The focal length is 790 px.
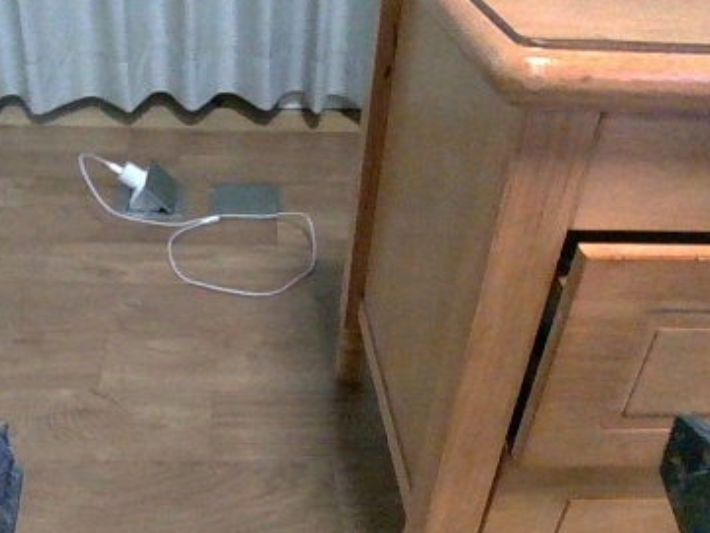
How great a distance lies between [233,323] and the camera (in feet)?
3.41

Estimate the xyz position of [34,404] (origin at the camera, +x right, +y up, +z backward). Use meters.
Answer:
(-0.370, -0.159, -0.864)

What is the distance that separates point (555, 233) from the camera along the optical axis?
0.40 meters

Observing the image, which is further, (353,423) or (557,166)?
(353,423)

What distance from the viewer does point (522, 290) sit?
0.42 metres

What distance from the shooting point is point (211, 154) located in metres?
1.51

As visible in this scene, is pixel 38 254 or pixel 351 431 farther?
pixel 38 254

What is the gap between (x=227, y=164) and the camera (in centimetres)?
147.9

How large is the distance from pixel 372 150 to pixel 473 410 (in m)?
0.35

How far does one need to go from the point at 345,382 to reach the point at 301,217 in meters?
0.44

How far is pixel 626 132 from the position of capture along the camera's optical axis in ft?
1.24

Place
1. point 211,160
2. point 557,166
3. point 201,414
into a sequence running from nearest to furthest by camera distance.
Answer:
point 557,166
point 201,414
point 211,160

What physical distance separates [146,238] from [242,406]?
1.355 feet

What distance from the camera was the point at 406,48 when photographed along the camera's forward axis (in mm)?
638

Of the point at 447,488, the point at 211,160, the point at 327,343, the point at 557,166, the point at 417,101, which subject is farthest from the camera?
the point at 211,160

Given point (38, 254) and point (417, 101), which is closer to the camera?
point (417, 101)

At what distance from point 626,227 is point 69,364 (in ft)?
2.38

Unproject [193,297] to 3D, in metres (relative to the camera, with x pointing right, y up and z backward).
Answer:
(-0.226, -0.044, -1.080)

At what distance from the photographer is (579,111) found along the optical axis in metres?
0.36

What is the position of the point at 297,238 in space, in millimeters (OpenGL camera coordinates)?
(-93, 43, -1257)

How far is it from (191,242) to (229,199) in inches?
6.43

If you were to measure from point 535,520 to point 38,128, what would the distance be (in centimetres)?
133.8

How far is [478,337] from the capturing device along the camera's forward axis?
1.426 feet
